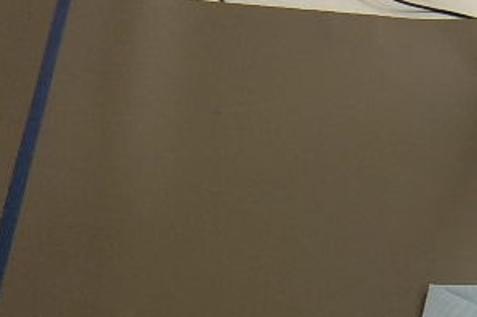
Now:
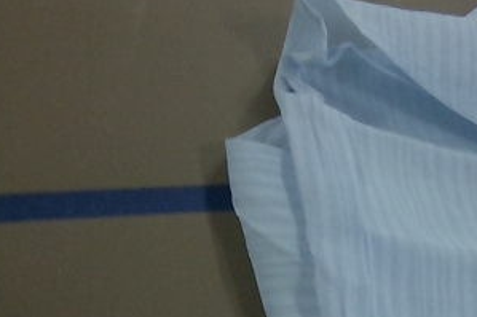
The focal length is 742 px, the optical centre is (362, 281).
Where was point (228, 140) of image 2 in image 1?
out of view
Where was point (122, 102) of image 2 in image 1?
out of view
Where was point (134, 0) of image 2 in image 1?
out of view
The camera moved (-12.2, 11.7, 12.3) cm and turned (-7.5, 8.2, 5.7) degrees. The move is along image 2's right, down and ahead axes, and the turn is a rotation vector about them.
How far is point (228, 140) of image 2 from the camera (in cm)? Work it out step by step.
Match in image 1: out of view, so can't triangulate
Depth: about 24.2 cm
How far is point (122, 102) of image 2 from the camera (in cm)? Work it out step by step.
Match in image 1: out of view, so can't triangulate
Depth: about 24.7 cm
